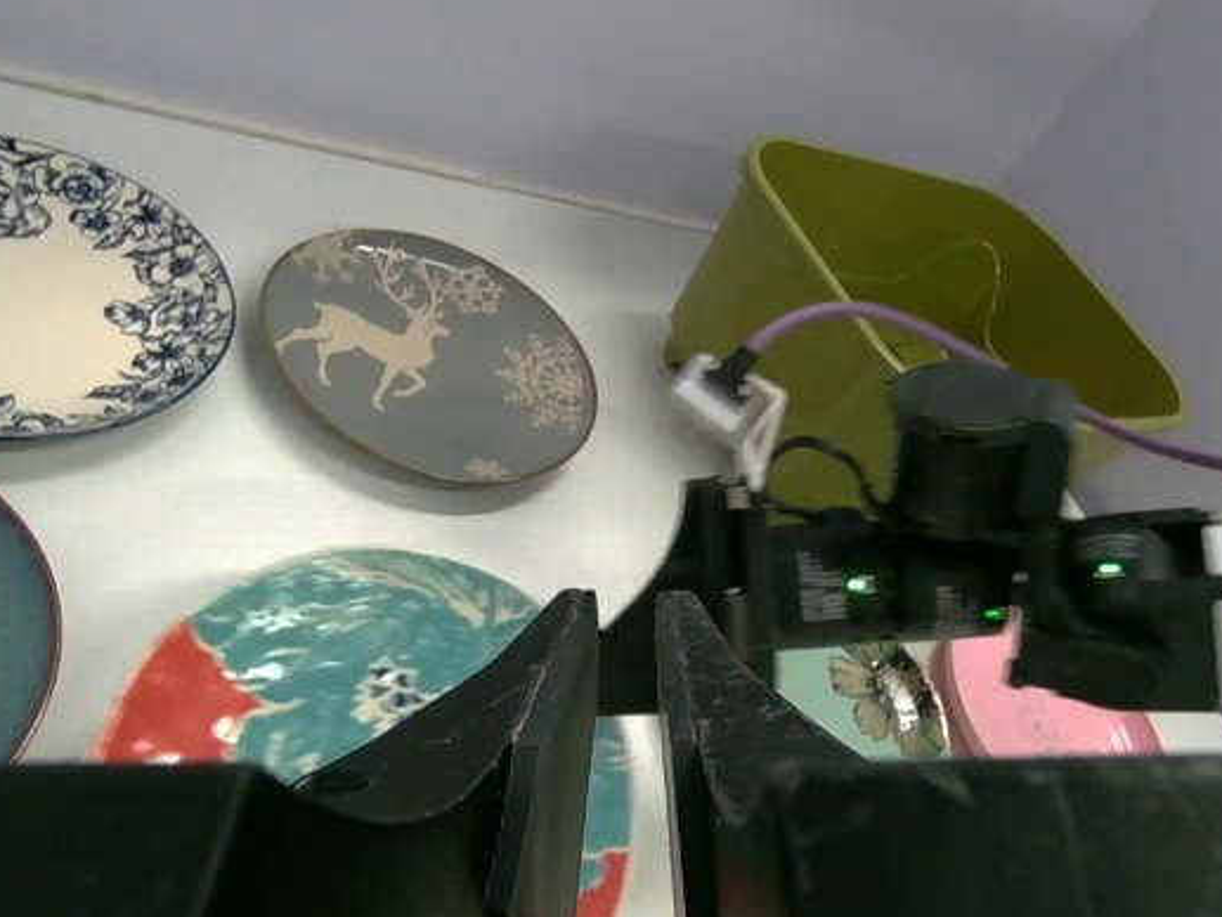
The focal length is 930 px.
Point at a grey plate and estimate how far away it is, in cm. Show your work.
Position in the image: (429, 355)
Endpoints: (268, 276), (587, 436)
Size in the image = sqrt((587 - 268)**2 + (436 - 276)**2) = 357 px
Physical size ~ 20.9 cm
Depth = focal length * physical size / size in the image = 930 * 20.9 / 357 = 54.4 cm
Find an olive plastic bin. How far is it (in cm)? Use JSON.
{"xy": [849, 242], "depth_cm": 77.8}
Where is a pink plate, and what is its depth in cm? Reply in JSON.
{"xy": [1001, 722], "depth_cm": 63.2}
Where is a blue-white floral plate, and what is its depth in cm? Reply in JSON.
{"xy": [62, 301], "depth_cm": 47.2}
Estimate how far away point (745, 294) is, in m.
0.62
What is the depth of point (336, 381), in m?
0.52
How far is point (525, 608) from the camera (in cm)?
48.5
